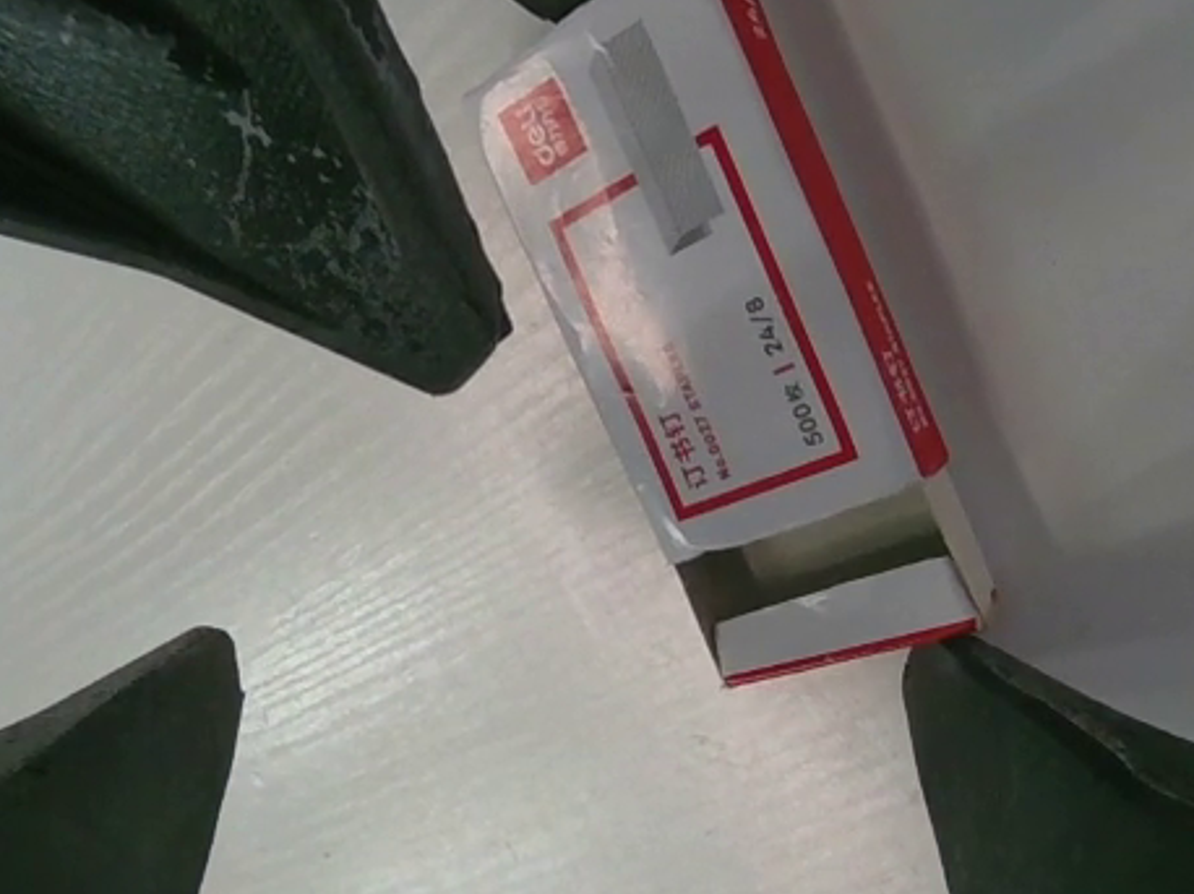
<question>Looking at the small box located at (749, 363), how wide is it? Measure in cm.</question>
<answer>My estimate is 3.9 centimeters.</answer>
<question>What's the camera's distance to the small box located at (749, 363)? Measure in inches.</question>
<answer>That's 5.4 inches.</answer>
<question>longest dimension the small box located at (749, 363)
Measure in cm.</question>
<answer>Somewhere around 8.7 centimeters.</answer>
